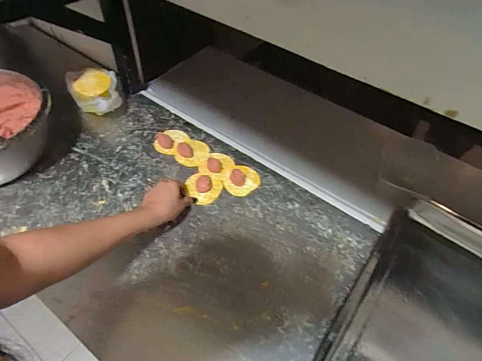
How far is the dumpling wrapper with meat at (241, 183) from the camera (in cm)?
68.0
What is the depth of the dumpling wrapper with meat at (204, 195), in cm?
65.6
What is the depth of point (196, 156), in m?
0.719
